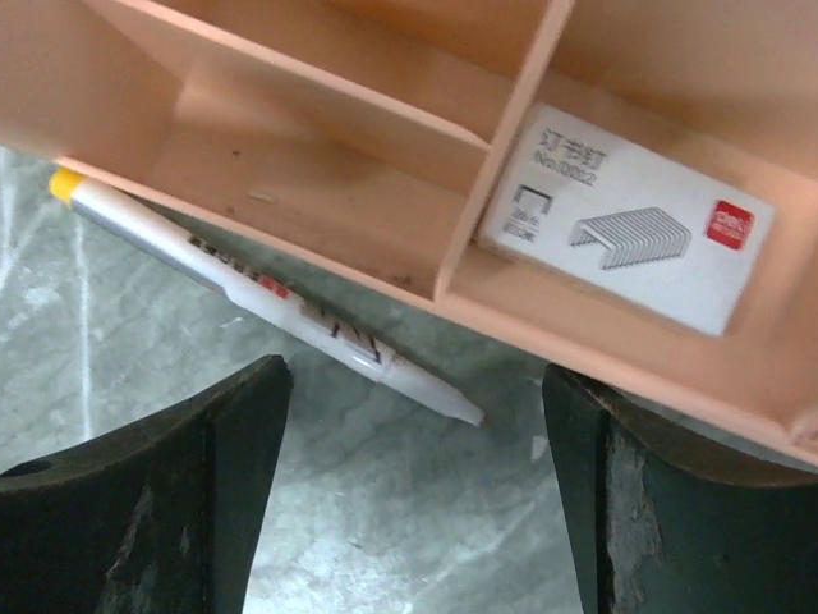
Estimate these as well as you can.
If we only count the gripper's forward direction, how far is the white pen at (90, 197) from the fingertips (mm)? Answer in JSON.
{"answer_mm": 30}
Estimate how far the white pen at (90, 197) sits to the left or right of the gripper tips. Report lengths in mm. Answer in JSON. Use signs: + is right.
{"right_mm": -84}
